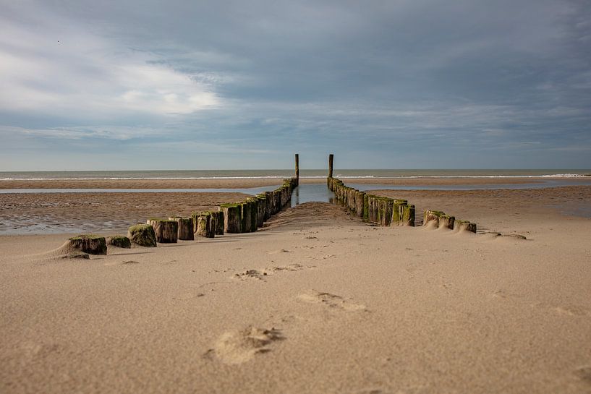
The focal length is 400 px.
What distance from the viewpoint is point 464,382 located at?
1.98m

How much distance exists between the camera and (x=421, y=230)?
25.4ft

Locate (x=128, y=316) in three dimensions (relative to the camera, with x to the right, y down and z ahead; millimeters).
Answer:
(-1190, 850, 2855)

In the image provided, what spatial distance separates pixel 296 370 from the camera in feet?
6.95

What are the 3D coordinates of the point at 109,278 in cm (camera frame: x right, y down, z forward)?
(-177, 78, 382)

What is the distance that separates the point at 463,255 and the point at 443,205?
12.9m

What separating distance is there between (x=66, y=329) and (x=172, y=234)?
3.79 meters

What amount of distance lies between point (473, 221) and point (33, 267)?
34.3ft

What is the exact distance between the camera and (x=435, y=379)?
6.60ft

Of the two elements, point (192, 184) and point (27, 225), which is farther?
point (192, 184)

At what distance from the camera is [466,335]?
8.09 ft

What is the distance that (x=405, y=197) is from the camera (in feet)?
71.8

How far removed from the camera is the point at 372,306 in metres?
3.01

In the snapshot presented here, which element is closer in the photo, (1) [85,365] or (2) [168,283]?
(1) [85,365]

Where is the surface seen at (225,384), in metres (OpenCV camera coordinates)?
(-0.35, 0.94, 2.00)

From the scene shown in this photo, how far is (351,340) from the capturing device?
2438 millimetres

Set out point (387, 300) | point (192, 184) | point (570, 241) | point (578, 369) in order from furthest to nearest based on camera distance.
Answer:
point (192, 184)
point (570, 241)
point (387, 300)
point (578, 369)

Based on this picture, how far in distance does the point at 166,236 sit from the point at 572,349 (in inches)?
214

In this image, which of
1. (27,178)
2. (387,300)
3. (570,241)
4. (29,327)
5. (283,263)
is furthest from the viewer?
(27,178)

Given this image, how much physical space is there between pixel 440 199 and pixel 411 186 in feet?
42.0

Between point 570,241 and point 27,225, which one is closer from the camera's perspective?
point 570,241

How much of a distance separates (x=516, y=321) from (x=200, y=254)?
369 centimetres

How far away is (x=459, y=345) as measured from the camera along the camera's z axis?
2336 mm
